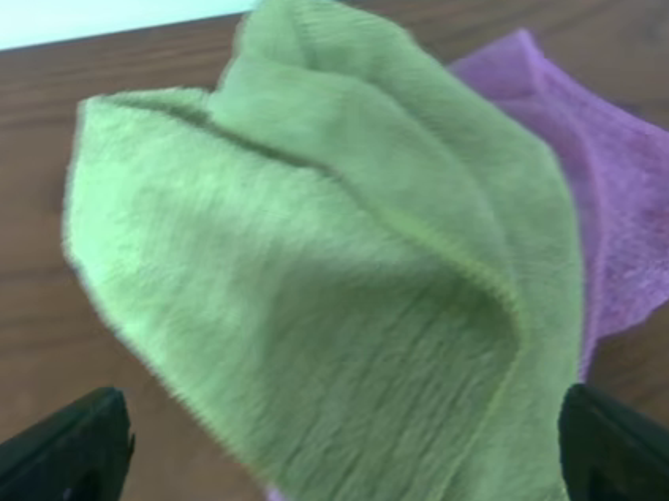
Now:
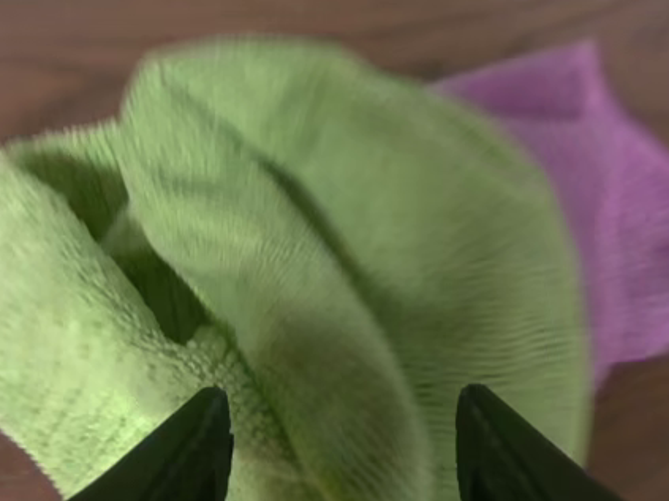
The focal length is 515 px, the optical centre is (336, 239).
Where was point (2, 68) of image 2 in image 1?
[40, 128]
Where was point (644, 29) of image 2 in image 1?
[627, 24]
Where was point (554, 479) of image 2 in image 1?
on the gripper
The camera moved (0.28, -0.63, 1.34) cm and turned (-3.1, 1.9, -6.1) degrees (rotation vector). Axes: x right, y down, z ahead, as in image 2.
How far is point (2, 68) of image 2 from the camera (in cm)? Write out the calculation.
Same point in image 1: (40, 128)
Lens distortion: small
Without the rotation = (40, 128) rotated by (3.1, -1.9, 6.1) degrees = (28, 63)
Parallax in x = 28 - 2 = 26 px
Pixels from centre = 28 - 336 = -308 px
Depth = (focal length × move right - pixels from centre × move ahead) / parallax = (515 × 0.28 - (-308) × 1.34) / 26 = (144.2 - (-412.72)) / 26 = 556.92 / 26 = 21.4 cm
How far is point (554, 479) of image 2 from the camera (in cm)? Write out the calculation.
Same point in image 1: it moves with the camera, so can't triangulate
Estimated depth ≈ 6.2 cm
